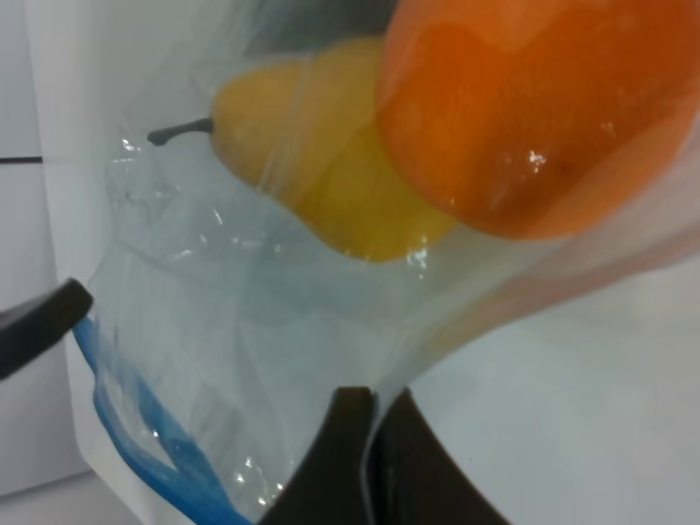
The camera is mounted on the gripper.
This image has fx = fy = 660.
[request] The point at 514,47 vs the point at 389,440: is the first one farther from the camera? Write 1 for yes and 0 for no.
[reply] 1
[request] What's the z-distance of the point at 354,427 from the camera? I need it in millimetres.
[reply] About 99 mm.
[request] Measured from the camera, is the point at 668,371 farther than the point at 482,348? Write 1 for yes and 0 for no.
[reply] 0
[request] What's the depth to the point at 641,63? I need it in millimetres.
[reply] About 128 mm.
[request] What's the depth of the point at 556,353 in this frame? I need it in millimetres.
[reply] About 203 mm.
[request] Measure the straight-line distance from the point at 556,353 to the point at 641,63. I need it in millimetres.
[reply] About 99 mm.
